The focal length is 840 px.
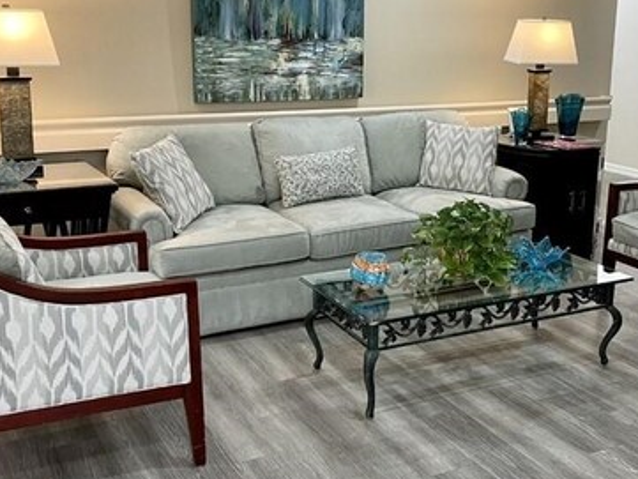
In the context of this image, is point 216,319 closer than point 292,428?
No

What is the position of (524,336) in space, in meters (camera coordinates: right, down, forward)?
(0.94, 0.45, 3.80)

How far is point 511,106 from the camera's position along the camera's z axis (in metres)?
5.52

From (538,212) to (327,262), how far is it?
5.19 feet

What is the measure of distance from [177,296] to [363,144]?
2227mm

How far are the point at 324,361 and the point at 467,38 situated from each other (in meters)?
2.64

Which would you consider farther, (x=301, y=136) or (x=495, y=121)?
(x=495, y=121)

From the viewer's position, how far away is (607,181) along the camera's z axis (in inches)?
288

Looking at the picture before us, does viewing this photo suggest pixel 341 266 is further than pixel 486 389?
Yes

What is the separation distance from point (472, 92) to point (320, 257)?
2.05 meters

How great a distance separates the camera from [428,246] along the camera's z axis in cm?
335

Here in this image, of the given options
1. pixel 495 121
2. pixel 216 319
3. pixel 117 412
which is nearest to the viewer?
pixel 117 412

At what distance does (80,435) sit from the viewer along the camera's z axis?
2.96 m

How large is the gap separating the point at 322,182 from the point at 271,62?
2.69 ft

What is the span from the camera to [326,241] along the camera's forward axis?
385 cm

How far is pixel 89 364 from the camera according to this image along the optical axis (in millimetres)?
2574

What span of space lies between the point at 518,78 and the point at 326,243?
2376mm

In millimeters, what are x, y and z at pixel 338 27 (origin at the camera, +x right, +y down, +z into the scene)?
(112, -1222, 4756)

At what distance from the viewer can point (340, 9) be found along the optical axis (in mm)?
4727

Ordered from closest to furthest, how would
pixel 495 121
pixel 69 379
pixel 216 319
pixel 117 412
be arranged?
1. pixel 69 379
2. pixel 117 412
3. pixel 216 319
4. pixel 495 121

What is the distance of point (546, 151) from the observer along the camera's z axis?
473 centimetres

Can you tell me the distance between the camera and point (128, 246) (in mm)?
3190

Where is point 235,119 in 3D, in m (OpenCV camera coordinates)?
(-0.46, -0.67, 4.65)
